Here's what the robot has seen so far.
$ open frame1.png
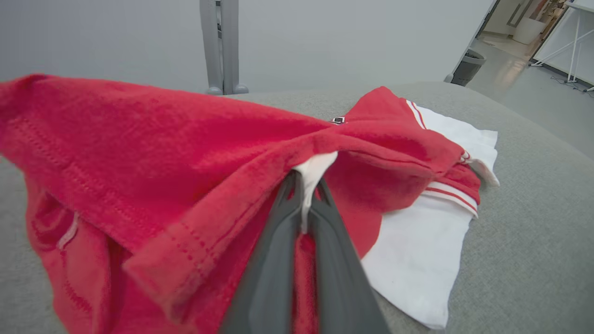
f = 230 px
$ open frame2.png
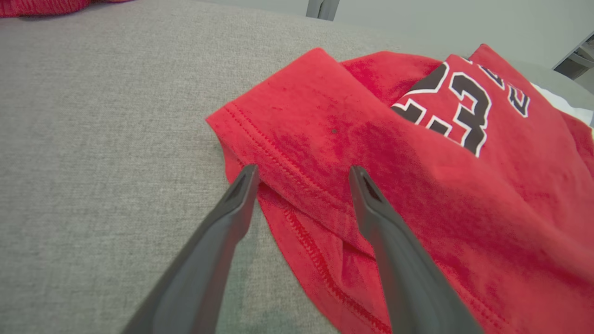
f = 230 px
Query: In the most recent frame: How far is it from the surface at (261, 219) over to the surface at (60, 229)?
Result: 96 mm.
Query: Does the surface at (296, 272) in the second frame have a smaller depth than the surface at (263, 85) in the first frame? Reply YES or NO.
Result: YES.
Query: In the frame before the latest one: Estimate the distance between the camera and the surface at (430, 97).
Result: 402 mm.
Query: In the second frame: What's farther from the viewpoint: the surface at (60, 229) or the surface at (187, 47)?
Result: The surface at (187, 47).
